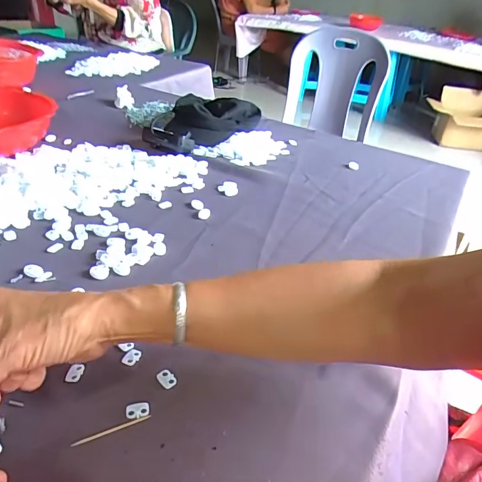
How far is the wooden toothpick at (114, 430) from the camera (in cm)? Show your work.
Edge pixels: (70, 446), (150, 416)
Physical size ~ 6.9 cm
Apparent size = sqrt((150 - 70)**2 + (446 - 416)**2) = 85 px
Focal length ~ 400 px
Depth = focal length * physical size / apparent size = 400 * 6.9 / 85 = 32.5 cm
